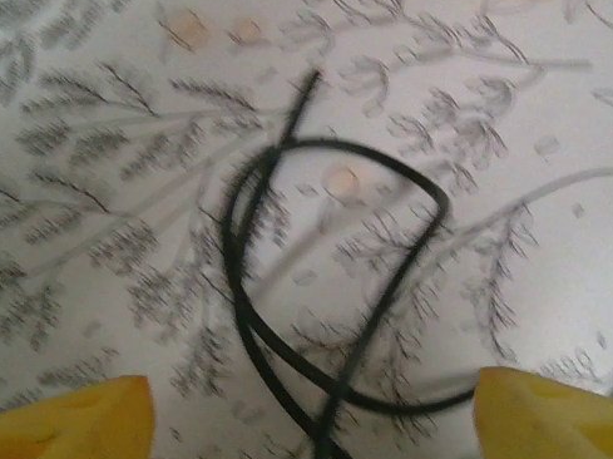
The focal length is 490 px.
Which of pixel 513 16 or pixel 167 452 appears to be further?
pixel 513 16

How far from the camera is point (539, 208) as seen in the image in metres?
0.132

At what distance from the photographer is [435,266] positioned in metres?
0.130

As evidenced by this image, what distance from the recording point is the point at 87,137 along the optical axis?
140 mm

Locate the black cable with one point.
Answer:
(325, 294)

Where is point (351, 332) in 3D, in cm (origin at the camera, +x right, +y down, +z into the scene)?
(1.2, 2.7, 12.7)

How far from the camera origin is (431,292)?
129mm

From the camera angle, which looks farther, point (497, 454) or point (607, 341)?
point (607, 341)

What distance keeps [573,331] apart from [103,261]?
0.126 metres

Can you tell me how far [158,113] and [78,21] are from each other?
0.041 meters

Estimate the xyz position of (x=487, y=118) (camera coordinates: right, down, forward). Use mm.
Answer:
(51, -31, 138)

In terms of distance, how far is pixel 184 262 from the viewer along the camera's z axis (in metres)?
0.132

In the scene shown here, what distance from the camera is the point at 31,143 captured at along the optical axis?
140 mm

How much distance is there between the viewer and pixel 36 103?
14.2 centimetres

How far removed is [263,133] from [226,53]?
0.028 metres

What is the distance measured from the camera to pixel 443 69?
141 mm
